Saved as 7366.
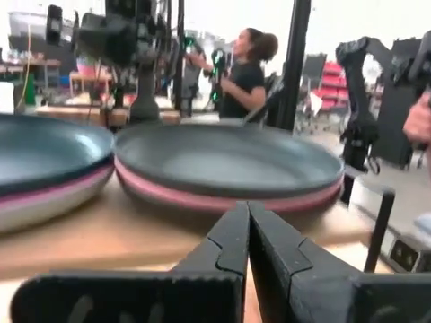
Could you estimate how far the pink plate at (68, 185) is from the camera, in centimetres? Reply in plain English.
Depth: 19.3 centimetres.

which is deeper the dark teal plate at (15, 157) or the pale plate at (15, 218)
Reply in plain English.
Probably the dark teal plate.

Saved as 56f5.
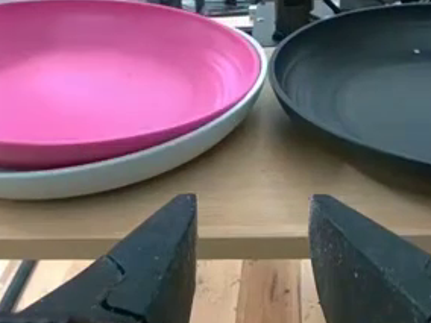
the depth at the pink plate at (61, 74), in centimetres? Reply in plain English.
It's about 30.2 centimetres away.

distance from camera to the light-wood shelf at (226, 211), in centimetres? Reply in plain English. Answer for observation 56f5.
The camera is 20.3 centimetres from the light-wood shelf at (226, 211).

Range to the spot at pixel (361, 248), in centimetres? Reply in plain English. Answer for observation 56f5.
Its depth is about 7.8 centimetres.

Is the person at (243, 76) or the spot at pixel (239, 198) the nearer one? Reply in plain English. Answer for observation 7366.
The spot at pixel (239, 198).

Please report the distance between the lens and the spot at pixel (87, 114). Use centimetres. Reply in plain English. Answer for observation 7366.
162.4 centimetres from the camera.

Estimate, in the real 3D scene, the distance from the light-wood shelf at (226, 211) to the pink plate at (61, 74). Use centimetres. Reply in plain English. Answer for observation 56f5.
It comes to 15.9 centimetres.

